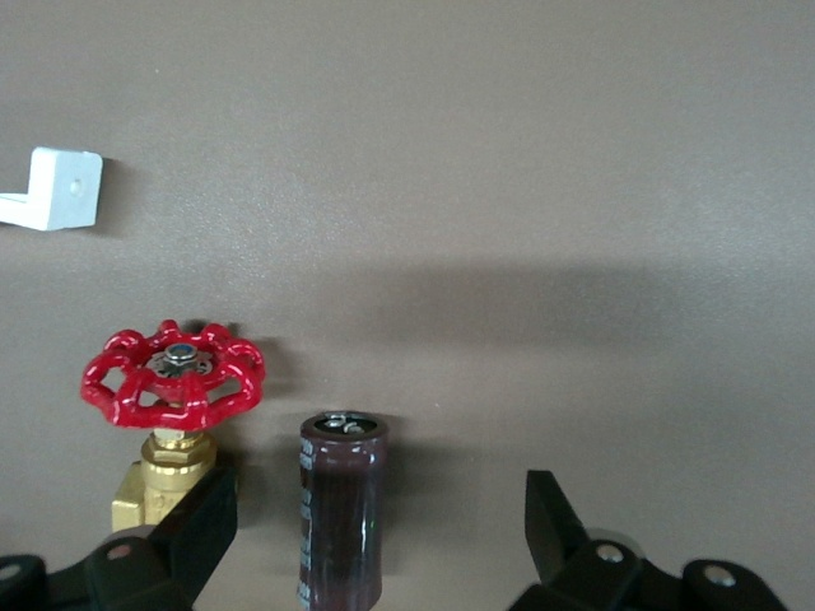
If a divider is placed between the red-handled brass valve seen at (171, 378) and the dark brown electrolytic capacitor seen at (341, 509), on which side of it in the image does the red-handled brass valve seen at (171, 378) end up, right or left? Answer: Left.
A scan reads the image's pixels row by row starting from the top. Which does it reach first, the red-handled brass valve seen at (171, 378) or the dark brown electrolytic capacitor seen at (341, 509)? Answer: The red-handled brass valve.
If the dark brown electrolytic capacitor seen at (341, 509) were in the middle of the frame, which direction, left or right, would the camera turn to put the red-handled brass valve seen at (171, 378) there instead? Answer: Left.
